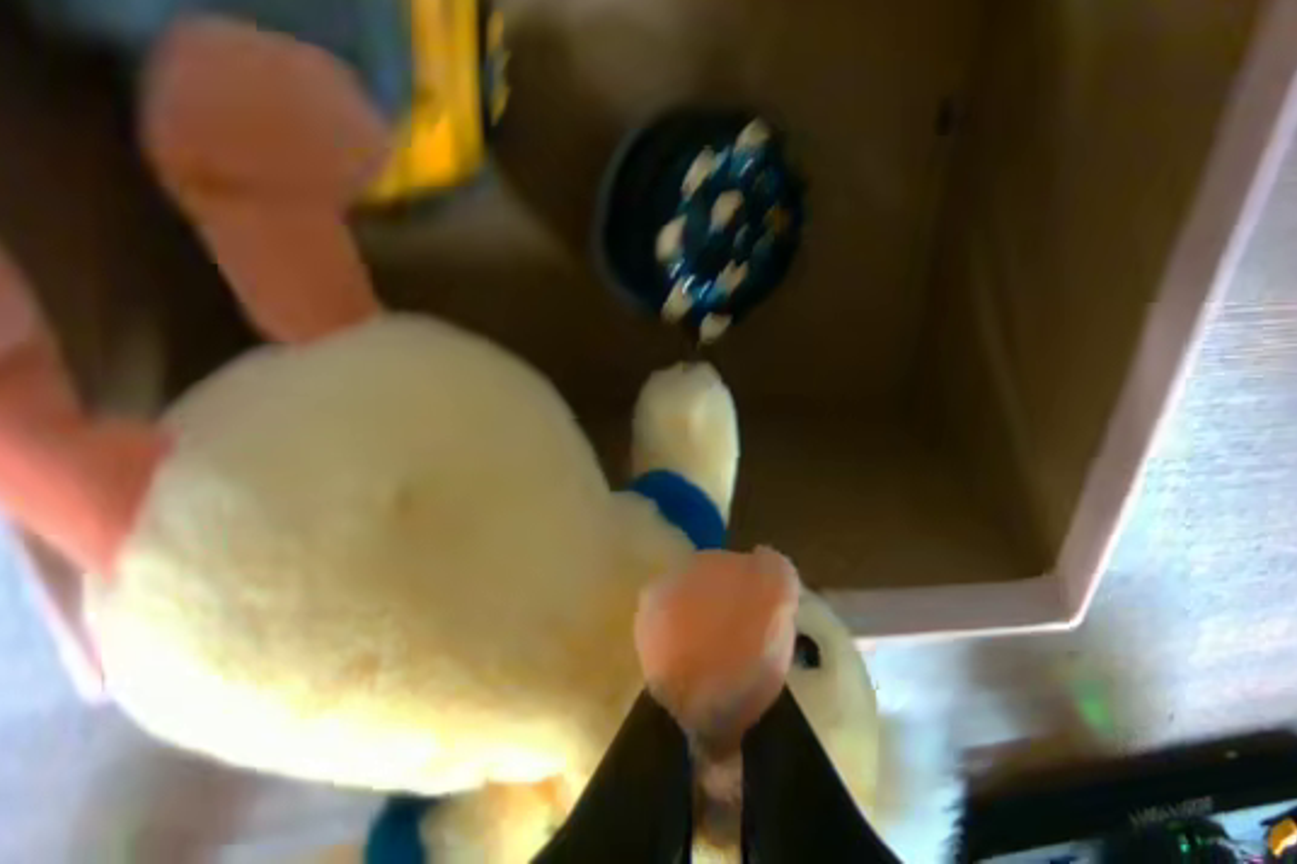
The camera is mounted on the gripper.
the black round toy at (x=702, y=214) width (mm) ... 48
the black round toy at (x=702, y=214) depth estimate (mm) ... 178
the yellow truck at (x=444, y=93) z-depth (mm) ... 148
